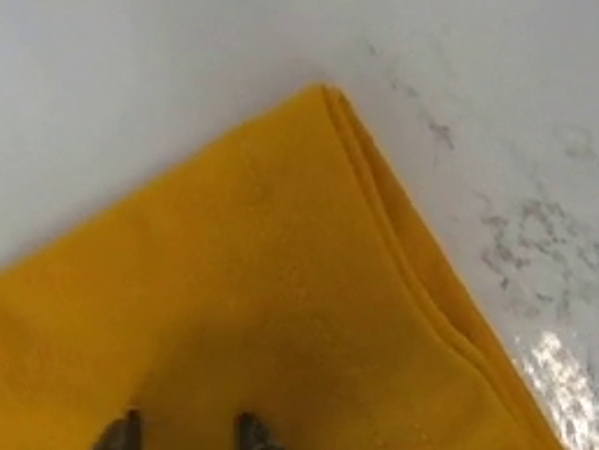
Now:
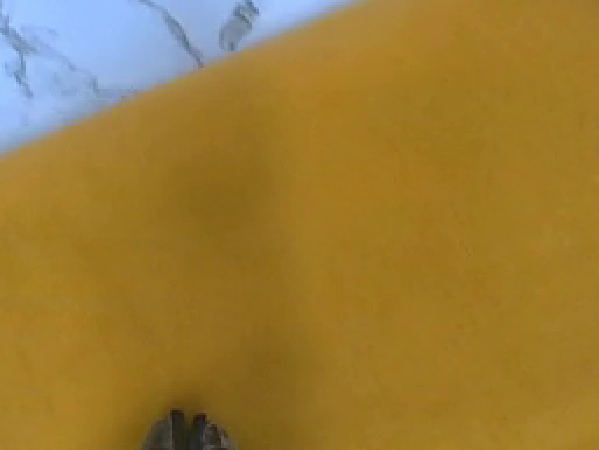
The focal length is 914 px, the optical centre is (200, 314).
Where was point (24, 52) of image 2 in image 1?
out of view
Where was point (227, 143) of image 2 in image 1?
out of view
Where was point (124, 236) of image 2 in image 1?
out of view
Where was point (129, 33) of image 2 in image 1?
out of view
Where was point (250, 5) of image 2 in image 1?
out of view
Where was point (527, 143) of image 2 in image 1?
out of view
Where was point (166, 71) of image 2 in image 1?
out of view
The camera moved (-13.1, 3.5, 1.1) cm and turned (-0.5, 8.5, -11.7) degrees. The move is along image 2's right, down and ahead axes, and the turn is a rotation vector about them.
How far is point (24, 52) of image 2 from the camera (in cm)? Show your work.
In image 1: out of view, so can't triangulate
Depth by eye ≈ 15.0 cm
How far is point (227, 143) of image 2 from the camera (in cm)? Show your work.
In image 1: out of view, so can't triangulate
Depth by eye ≈ 14.5 cm
